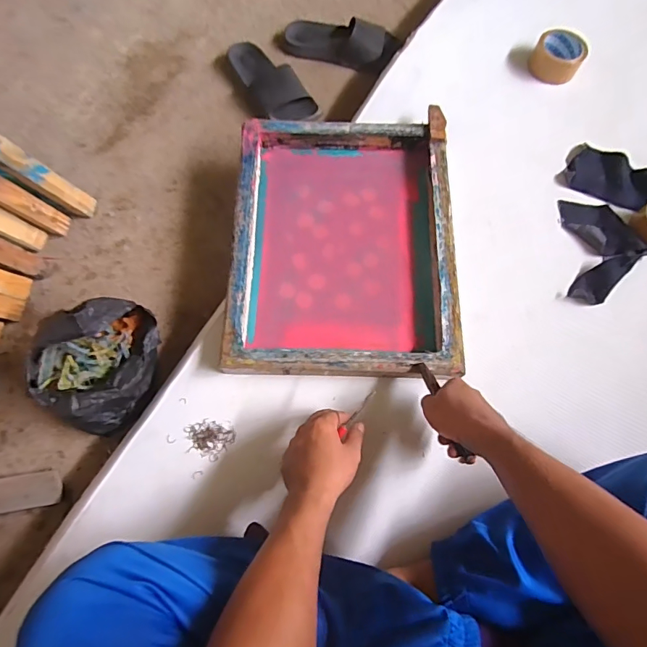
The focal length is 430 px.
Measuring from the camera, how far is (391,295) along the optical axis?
2.280 feet

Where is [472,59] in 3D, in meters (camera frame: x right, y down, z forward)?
(0.295, -0.523, 0.873)

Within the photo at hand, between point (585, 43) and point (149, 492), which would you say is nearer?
point (149, 492)

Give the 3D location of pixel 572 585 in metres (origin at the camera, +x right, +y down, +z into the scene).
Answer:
(0.208, 0.219, 0.354)

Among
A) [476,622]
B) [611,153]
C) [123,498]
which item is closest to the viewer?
[476,622]

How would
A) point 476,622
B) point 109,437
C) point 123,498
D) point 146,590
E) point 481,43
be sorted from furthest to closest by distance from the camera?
point 481,43 → point 109,437 → point 123,498 → point 476,622 → point 146,590

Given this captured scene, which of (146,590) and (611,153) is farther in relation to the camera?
(611,153)

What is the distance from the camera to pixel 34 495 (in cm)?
60.2

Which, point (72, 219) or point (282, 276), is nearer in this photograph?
point (282, 276)

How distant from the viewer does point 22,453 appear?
0.68 m

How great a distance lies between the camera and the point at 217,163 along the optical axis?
85.2 cm

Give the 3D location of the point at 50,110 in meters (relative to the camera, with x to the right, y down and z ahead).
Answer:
(-0.558, -0.434, 0.892)

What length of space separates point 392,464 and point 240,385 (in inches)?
9.81

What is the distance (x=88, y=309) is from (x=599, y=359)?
2.450 ft

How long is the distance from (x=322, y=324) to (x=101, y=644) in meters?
0.47

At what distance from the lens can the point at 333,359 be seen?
625 millimetres

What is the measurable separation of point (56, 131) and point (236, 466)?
0.77 metres

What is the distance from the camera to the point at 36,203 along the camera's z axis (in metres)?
0.72

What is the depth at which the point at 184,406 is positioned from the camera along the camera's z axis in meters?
0.64

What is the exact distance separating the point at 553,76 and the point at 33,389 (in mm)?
1052

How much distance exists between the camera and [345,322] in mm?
688

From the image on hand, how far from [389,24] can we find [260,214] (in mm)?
607

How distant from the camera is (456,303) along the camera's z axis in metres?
0.66
